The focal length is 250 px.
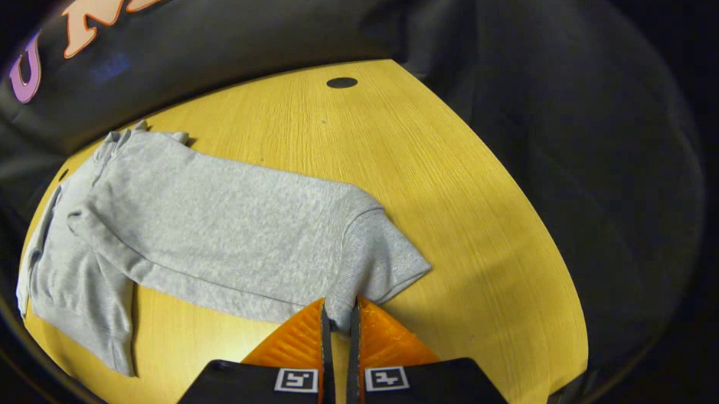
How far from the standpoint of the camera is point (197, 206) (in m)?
0.220

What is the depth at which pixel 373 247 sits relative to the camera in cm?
16.8

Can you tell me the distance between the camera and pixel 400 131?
0.928 ft

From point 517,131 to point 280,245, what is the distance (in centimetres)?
63.4

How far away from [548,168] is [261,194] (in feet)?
1.995

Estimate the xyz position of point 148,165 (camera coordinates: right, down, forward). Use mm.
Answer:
(-301, -60, 253)

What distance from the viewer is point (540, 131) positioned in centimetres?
44.4

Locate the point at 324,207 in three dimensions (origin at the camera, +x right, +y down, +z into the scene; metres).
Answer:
(-0.030, 0.006, 0.211)

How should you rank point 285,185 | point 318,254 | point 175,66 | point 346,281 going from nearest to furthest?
1. point 346,281
2. point 318,254
3. point 285,185
4. point 175,66

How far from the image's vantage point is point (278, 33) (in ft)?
1.268

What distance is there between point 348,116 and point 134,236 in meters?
0.316

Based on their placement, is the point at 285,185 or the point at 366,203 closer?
the point at 366,203

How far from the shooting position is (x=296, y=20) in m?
0.373

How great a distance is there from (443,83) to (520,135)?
265 mm

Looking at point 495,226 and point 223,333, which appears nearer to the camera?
point 223,333

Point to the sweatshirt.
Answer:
[73, 278]

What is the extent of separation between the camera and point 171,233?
0.648ft

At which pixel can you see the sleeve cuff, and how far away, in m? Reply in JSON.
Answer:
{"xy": [378, 255], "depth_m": 0.167}

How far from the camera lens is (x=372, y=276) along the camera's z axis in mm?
157
